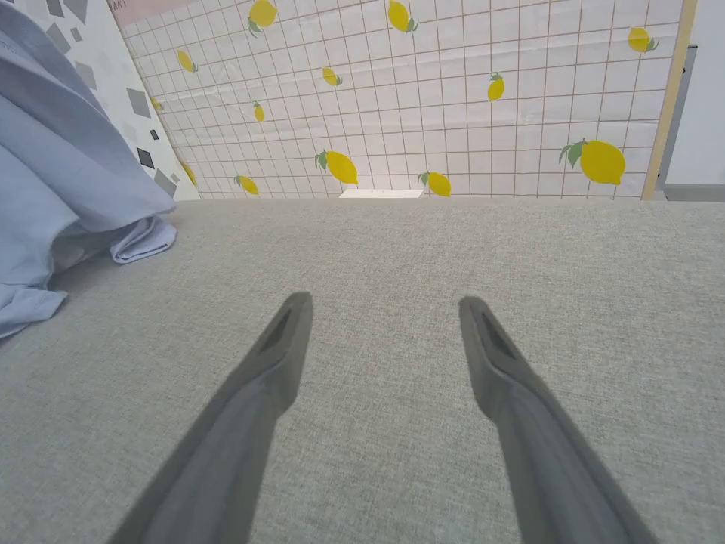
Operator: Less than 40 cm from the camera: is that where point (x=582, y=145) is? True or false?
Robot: false
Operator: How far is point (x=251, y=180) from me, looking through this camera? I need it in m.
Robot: About 1.029 m.
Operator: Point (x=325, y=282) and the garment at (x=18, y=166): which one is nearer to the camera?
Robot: Point (x=325, y=282) is nearer the lens.
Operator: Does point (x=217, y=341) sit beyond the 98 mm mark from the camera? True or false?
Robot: true
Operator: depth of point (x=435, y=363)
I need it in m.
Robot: 0.175 m or so.
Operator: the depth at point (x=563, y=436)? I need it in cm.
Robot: Maybe 6.5 cm.
